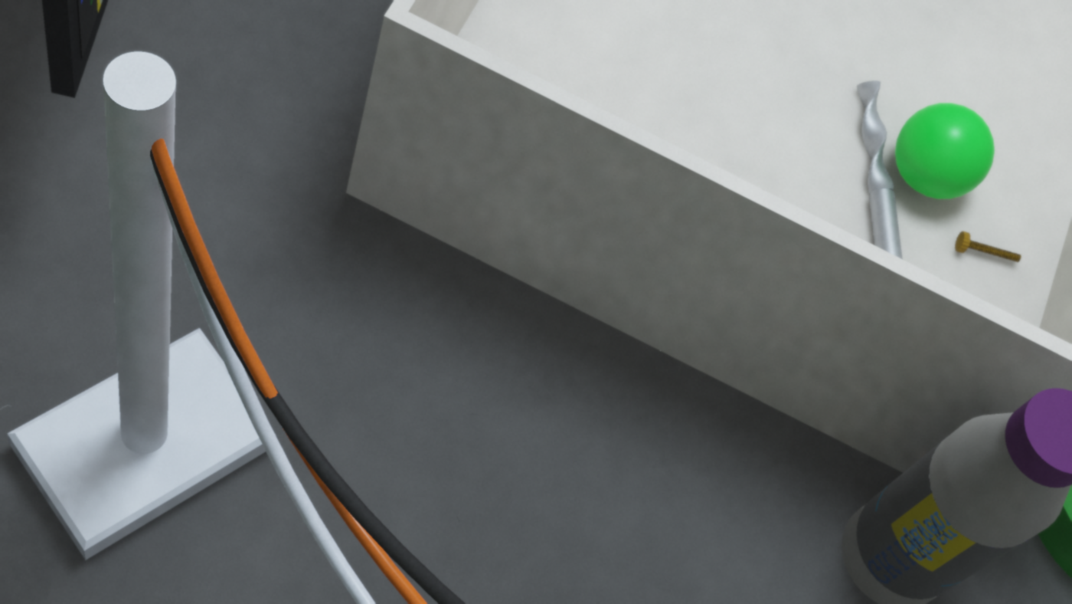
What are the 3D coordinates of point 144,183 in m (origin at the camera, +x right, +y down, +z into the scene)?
(-0.098, -0.030, 0.383)

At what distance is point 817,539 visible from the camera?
60.7 centimetres

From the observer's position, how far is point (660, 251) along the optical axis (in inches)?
22.55

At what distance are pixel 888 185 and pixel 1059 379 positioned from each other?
0.166 metres

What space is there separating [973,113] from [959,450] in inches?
7.91

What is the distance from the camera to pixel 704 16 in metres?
0.712

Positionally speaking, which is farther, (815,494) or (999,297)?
(999,297)

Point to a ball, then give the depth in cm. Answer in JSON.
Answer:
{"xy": [945, 150], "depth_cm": 65.9}

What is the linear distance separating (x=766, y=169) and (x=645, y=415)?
0.136 meters

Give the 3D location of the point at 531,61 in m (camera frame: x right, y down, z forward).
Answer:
(-0.002, -0.107, 0.678)

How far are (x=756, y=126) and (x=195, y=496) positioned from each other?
30.0 centimetres

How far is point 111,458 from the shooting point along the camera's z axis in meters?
0.543

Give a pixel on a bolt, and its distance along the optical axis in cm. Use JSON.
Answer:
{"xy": [968, 243], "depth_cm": 67.5}

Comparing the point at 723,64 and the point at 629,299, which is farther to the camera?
the point at 723,64

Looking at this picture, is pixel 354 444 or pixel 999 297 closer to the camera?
pixel 354 444

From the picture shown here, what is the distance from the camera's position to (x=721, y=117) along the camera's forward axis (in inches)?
27.06

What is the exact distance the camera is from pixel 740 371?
0.617 m

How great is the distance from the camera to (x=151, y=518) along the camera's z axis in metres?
0.548

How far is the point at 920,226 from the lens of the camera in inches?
26.94
